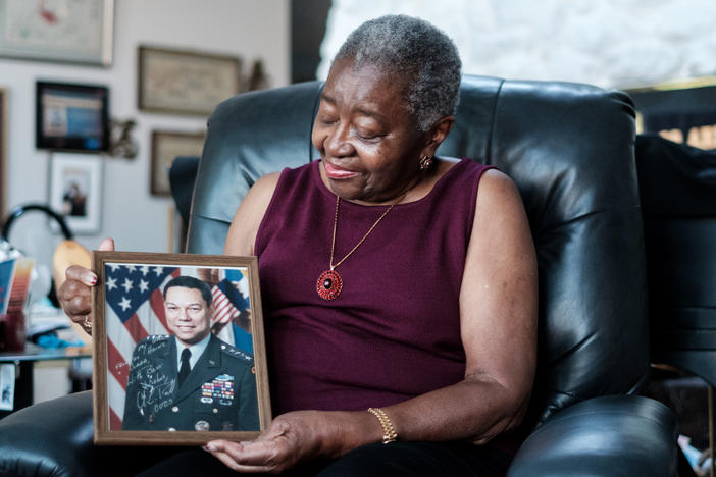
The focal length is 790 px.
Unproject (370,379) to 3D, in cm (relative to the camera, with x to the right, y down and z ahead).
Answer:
(2, 24, 133)

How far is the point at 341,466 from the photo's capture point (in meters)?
1.07

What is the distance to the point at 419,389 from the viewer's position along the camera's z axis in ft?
4.38

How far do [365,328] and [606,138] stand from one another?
0.64m

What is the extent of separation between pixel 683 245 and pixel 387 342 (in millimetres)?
857

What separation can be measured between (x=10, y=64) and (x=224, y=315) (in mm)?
3337

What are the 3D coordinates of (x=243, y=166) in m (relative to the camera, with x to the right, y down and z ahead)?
(-0.26, -0.17, 1.82)

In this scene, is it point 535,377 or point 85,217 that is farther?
point 85,217

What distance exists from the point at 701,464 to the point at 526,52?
6.98ft

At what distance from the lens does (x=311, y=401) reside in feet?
4.44

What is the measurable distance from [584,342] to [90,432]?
89 centimetres

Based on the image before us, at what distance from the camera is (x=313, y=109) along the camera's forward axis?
70.9 inches

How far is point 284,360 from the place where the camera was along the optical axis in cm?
141

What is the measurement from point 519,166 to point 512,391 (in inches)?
21.3

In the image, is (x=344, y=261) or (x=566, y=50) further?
(x=566, y=50)

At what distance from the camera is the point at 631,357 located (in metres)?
1.48

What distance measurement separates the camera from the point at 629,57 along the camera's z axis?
11.7 ft

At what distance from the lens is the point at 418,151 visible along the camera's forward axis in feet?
4.64

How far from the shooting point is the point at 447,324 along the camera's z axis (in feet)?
4.45

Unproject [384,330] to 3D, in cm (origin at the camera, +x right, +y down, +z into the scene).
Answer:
(4, 16, 135)

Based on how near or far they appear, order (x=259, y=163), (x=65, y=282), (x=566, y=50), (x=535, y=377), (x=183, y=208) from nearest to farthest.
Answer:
(x=65, y=282) < (x=535, y=377) < (x=259, y=163) < (x=183, y=208) < (x=566, y=50)

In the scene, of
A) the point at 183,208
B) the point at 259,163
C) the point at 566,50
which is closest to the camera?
the point at 259,163

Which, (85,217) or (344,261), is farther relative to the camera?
(85,217)
